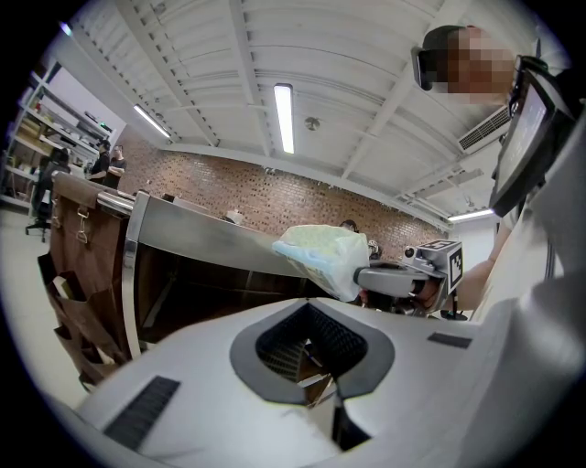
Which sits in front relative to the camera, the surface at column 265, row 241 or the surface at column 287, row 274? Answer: The surface at column 265, row 241.
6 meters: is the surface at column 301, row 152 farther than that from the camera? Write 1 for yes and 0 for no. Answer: 0
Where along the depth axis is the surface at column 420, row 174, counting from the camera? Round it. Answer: 1.9 meters.
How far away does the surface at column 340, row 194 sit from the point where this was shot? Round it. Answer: 2.7 meters.
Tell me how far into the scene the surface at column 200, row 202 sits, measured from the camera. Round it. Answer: 2.4 meters.
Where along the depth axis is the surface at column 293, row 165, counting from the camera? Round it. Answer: 2.7 meters.
